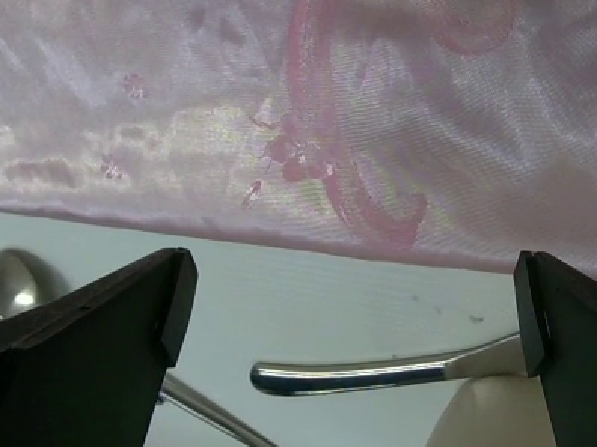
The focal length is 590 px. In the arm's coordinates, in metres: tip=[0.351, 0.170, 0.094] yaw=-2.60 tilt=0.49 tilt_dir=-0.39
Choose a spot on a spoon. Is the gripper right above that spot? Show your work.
Spoon: pixel (15, 289)
Where the gripper would land: (418, 156)
Offset right in the picture ~ -0.223 m
Offset up in the picture ~ -0.112 m
Picture right, in the arm's axes = (cos(yaw), sin(yaw)) = (cos(-2.60), sin(-2.60)) = (-0.857, -0.516)
Picture up, in the arm's axes = (-sin(yaw), cos(yaw)) = (0.516, -0.857)
Move = offset right * picture right + offset up * picture up = -0.223 * (-0.857, -0.516) + (-0.112) * (0.516, -0.857) = (0.133, 0.211) m
New position = tip + move = (0.351, 0.170) + (0.133, 0.211) = (0.484, 0.381) m
Distance to move = sqrt(0.133**2 + 0.211**2) = 0.249 m
Lined up (within 0.02 m)? 0.249 >= 0.02, so no
